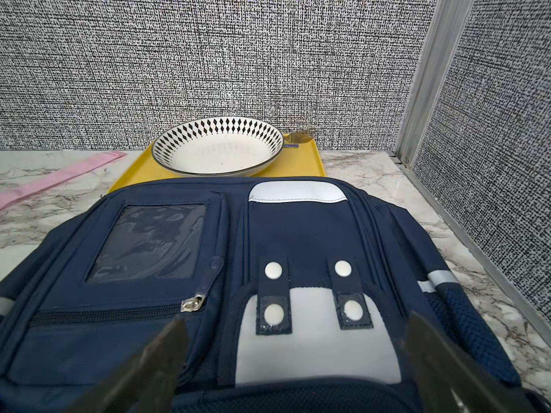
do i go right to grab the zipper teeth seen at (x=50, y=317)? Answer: no
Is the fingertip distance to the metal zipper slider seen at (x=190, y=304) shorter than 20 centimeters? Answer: yes
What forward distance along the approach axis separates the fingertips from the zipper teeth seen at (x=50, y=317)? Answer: 4.4 centimeters
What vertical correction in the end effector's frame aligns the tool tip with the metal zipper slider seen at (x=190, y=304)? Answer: 4.7 centimeters down
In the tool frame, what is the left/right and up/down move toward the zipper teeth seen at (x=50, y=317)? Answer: 17.0 centimeters left, 4.8 centimeters down
